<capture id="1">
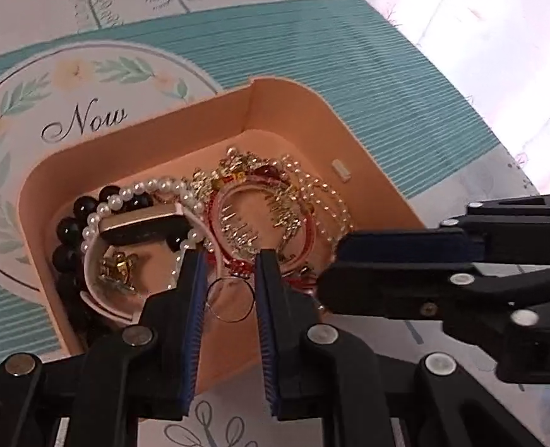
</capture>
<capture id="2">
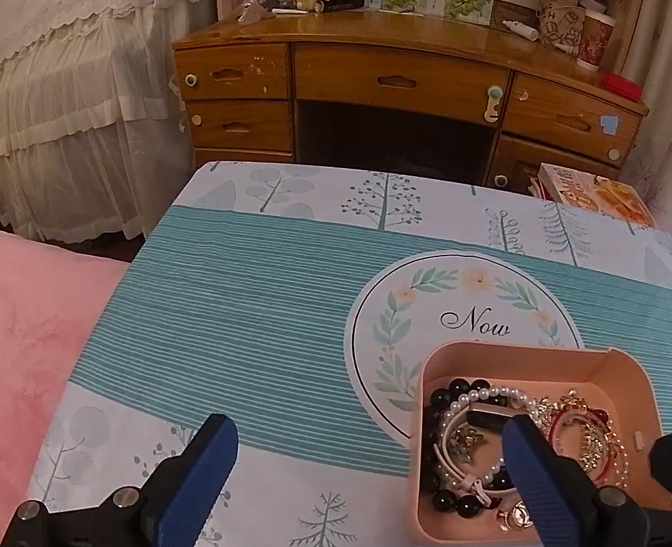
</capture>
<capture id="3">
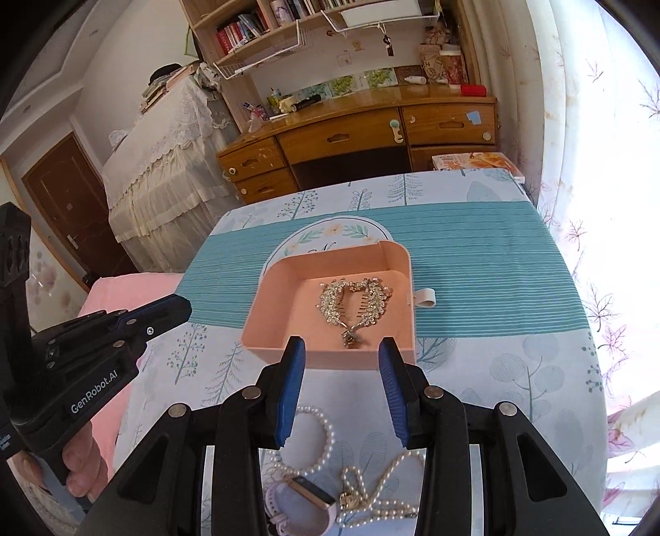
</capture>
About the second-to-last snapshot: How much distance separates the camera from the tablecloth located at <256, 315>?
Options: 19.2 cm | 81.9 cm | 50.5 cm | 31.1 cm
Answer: 31.1 cm
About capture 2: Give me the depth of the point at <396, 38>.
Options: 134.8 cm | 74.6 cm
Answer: 74.6 cm
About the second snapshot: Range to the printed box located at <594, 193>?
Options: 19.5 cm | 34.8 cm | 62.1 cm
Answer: 62.1 cm
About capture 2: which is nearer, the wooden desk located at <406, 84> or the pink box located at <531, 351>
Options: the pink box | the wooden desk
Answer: the pink box
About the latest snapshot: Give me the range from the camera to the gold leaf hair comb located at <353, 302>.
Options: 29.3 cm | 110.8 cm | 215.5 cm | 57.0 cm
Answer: 29.3 cm
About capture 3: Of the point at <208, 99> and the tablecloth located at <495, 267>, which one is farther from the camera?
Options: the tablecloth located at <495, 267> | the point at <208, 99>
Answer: the point at <208, 99>
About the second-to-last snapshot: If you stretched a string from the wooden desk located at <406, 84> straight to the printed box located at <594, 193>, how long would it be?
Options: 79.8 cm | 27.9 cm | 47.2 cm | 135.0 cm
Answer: 47.2 cm
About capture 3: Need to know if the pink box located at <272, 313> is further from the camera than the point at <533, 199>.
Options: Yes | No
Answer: No
